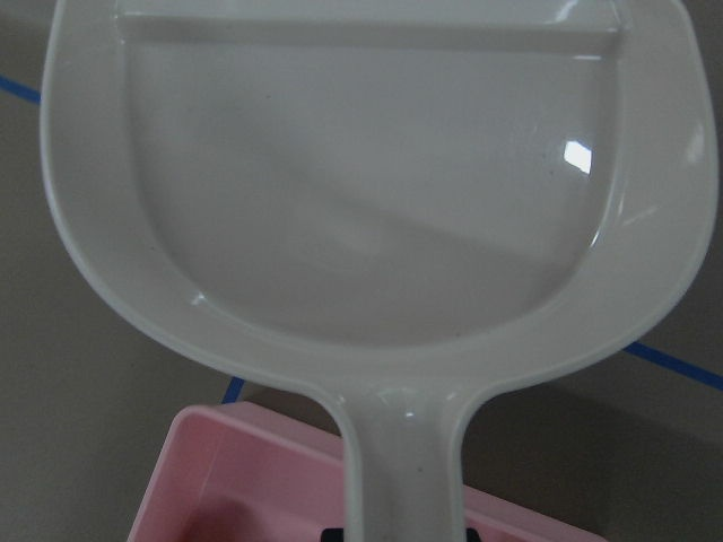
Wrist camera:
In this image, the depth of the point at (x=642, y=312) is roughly 168 millimeters.
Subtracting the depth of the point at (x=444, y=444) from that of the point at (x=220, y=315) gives 49 millimeters.
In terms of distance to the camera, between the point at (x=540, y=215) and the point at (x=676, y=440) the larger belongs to the point at (x=676, y=440).
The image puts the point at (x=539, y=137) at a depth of 210 millimeters.
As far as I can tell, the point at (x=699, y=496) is 394 millimeters from the camera.
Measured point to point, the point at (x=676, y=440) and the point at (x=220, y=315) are 375 millimeters apart.
